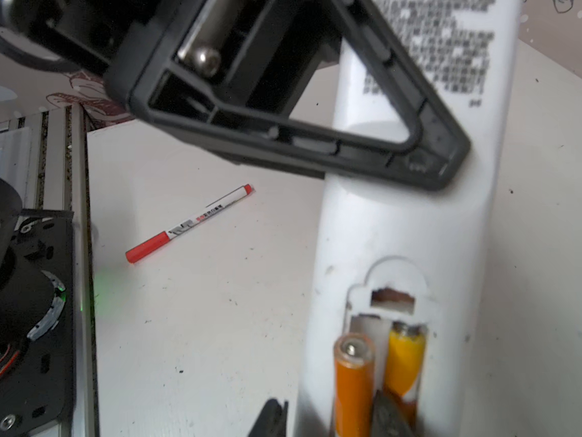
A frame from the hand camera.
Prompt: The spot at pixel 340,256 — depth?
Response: 92 mm

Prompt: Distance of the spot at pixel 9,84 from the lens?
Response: 496 mm

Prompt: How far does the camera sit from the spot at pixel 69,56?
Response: 91 mm

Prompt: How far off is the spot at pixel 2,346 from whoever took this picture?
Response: 309 mm

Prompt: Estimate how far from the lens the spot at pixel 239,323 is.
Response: 314 mm

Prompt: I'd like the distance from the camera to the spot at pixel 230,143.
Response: 90 mm

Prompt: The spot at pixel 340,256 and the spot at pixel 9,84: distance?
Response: 582 mm

